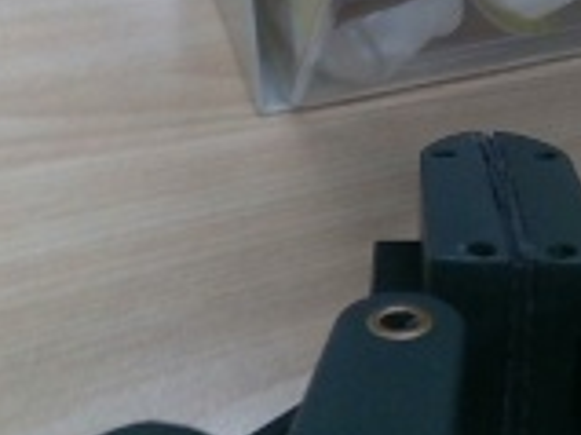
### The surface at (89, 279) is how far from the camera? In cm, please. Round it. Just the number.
20

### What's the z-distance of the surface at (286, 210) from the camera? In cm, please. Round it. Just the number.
21

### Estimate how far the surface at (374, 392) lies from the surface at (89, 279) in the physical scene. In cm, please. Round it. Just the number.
15

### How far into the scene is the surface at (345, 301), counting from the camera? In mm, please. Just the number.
198

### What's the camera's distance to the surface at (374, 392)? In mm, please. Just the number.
68

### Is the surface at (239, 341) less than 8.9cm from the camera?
no

